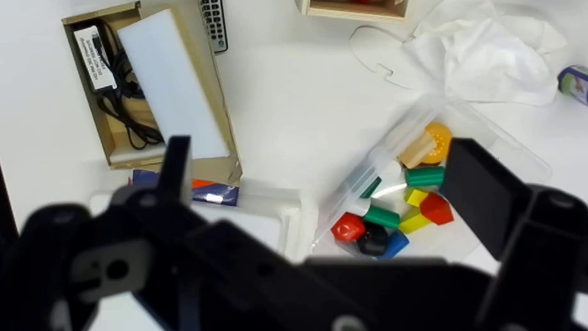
Whats the length of the white foam sheet at 149,37
(Unit: cm) Number only.
23
Estimate how far from the lens the white label at 101,76 is. (Unit: cm) Number only.
79
From the camera, how far is the white foam sheet at 149,37? (Unit: cm) Number only.
72
